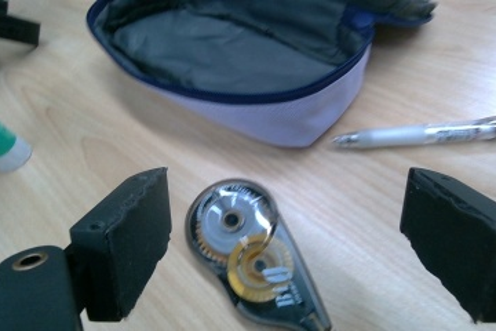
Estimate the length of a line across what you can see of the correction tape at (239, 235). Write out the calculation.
True size: about 3.8 cm
Opposite edges: (222, 281), (294, 245)
Apparent size = sqrt((294 - 222)^2 + (281 - 245)^2) = 80 px
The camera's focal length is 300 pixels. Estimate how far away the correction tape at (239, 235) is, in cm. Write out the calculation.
Distance = focal length * true size / apparent size = 300 * 3.8 / 80 = 14.2 cm
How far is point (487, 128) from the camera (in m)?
0.169
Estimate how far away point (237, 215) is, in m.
0.158
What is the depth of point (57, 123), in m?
0.236
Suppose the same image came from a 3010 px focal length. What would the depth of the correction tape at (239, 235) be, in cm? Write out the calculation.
Distance = focal length * true size / apparent size = 3010 * 3.8 / 80 = 143.0 cm
